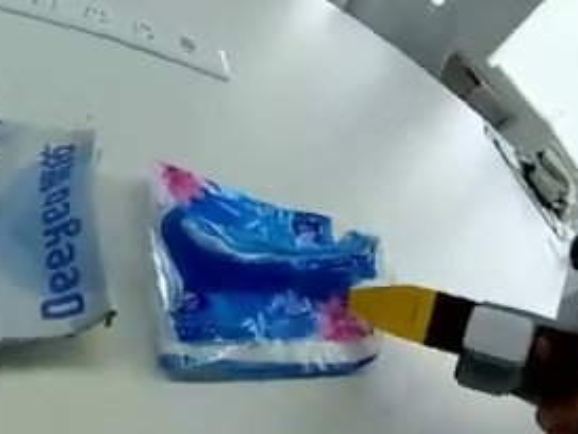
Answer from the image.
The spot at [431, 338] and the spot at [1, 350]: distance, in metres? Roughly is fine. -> 0.19 metres.
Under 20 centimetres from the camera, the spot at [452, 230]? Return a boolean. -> False
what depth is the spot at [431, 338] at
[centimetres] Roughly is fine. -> 21 centimetres.
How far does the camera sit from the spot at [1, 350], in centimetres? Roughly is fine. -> 13 centimetres.
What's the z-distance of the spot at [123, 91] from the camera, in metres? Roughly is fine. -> 0.26 metres.
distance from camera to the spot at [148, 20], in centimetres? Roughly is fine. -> 35 centimetres.
